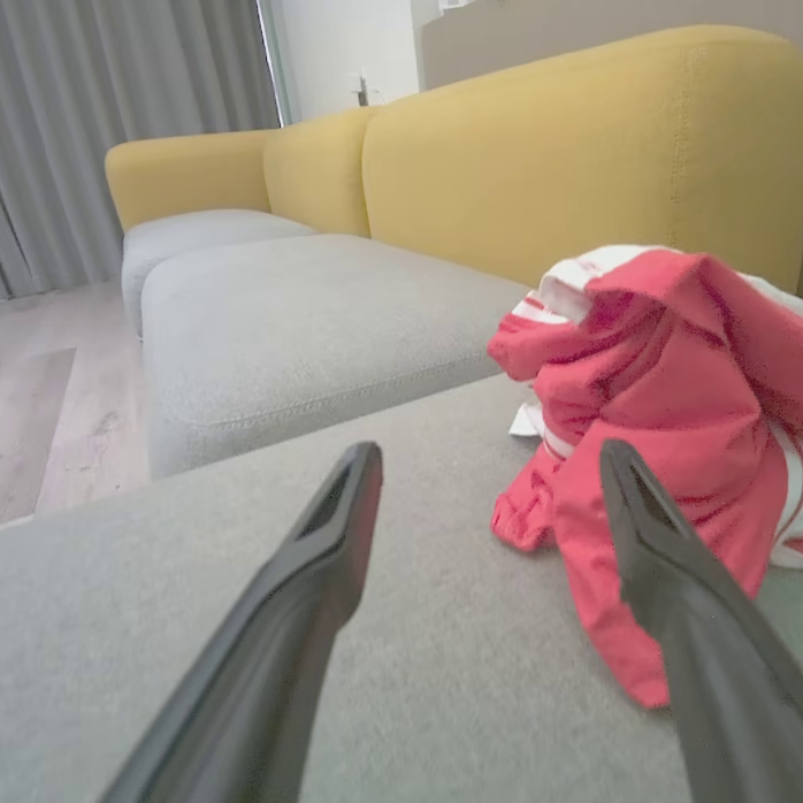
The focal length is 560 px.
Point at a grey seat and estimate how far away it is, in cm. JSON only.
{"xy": [310, 329], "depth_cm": 67.8}
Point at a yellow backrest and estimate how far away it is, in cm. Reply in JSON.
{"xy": [637, 139], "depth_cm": 69.9}
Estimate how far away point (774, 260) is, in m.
0.795
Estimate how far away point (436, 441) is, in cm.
36.4
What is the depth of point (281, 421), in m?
0.553
